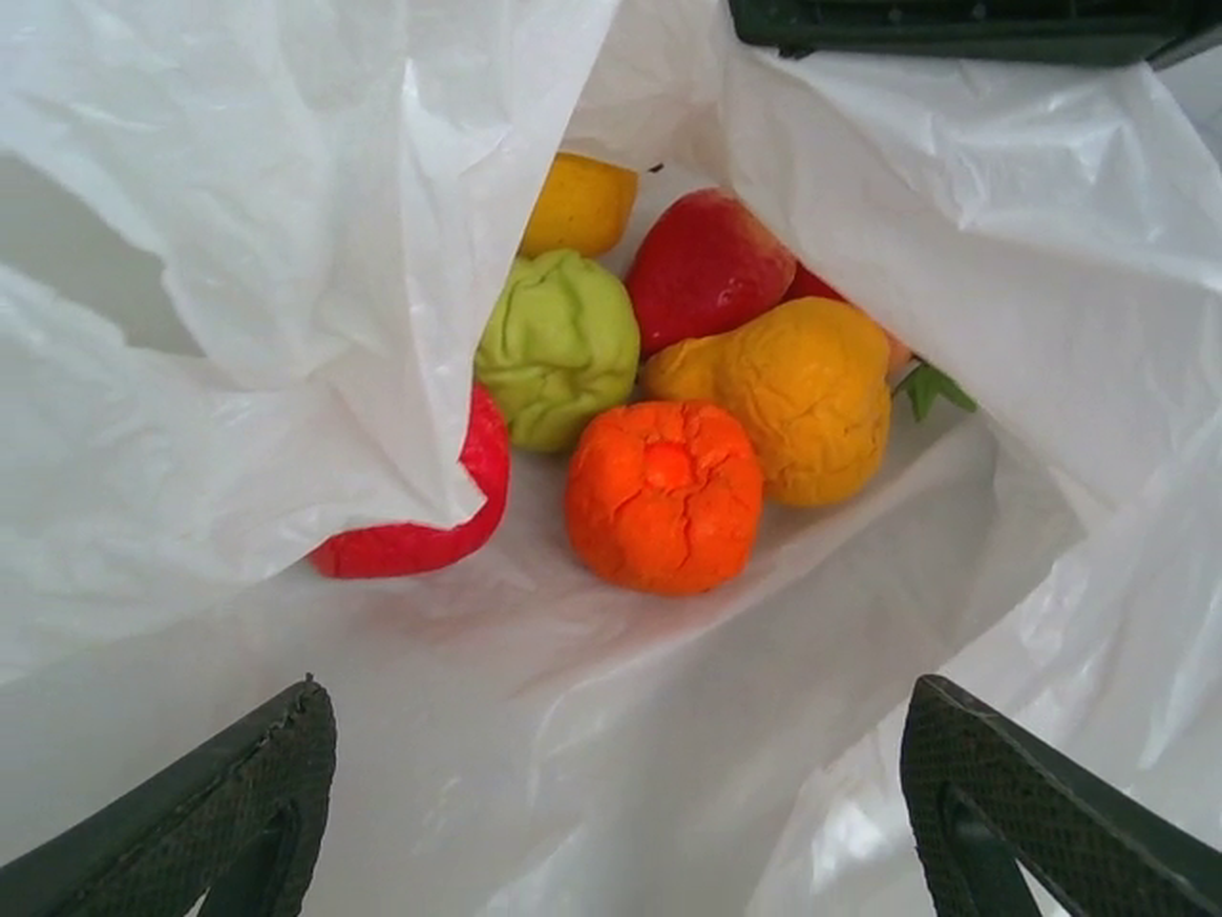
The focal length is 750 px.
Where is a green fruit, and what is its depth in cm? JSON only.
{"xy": [558, 354], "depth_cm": 22.3}
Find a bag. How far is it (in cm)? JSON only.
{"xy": [566, 744], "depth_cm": 21.3}
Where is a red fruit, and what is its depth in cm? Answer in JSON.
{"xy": [405, 549], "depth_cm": 20.1}
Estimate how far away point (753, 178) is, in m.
0.200
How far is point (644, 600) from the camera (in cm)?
24.3
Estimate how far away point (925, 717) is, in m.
0.089
